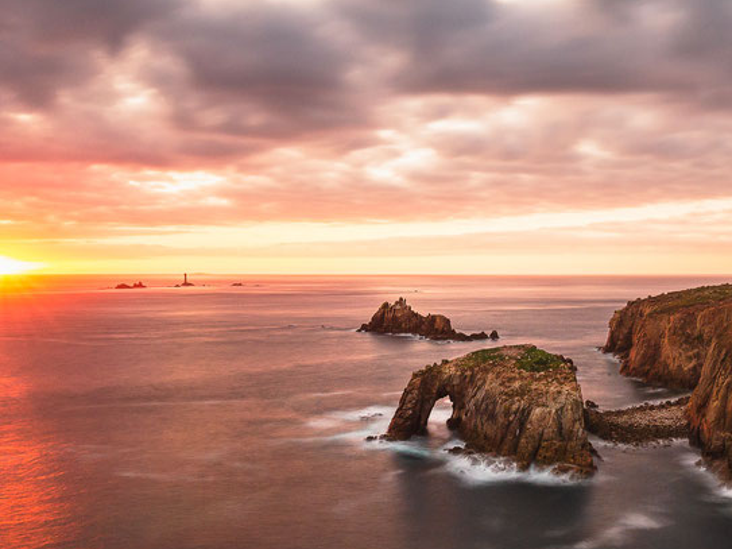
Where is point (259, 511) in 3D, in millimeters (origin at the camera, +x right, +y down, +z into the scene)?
(-7707, 18140, 53374)

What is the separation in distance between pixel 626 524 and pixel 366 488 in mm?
21794

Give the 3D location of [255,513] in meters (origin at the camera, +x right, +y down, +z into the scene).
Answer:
(-7.97, 18.15, 53.14)

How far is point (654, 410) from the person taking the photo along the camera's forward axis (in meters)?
70.0

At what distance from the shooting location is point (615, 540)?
42712 mm

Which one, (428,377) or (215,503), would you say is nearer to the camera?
(215,503)

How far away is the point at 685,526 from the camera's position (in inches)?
1714

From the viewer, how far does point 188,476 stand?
2510 inches

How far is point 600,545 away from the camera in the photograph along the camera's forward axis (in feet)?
138

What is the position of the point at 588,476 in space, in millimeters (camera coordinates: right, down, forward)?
(18792, 17153, 54723)

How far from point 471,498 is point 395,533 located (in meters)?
8.05

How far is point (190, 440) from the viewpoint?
3057 inches

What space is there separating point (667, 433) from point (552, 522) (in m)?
24.8

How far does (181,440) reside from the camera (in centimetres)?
7771

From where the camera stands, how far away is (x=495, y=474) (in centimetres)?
5724

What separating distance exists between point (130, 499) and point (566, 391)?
37.2 meters

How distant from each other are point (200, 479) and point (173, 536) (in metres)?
13.3

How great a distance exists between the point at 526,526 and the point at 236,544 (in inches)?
775

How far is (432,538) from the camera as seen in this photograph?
45.6 meters

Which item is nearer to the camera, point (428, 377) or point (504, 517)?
point (504, 517)
